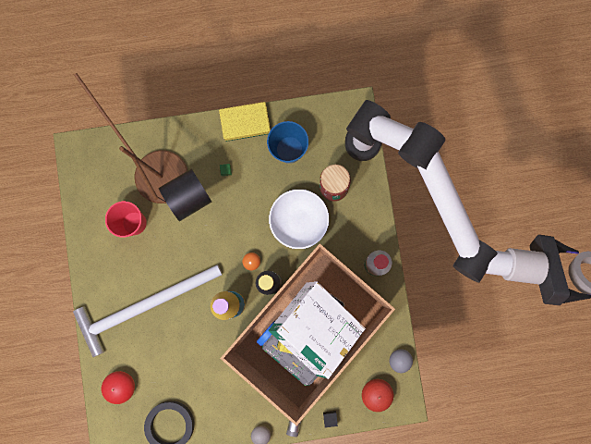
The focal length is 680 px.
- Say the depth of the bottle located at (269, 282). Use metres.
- About 1.39 metres
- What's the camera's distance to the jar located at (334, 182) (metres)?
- About 1.42 metres
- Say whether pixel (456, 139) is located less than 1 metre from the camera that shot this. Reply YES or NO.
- NO
